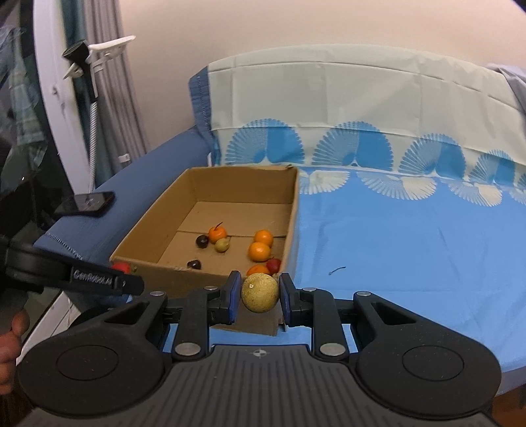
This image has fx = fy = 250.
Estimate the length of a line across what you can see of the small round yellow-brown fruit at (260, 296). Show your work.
Actual size ≈ 2.2 cm
Opposite edges: (260, 273), (260, 313)
Size in pixels = 313 − 273 = 40 px
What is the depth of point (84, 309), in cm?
40.1
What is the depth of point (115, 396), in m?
0.04
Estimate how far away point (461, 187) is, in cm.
61.9
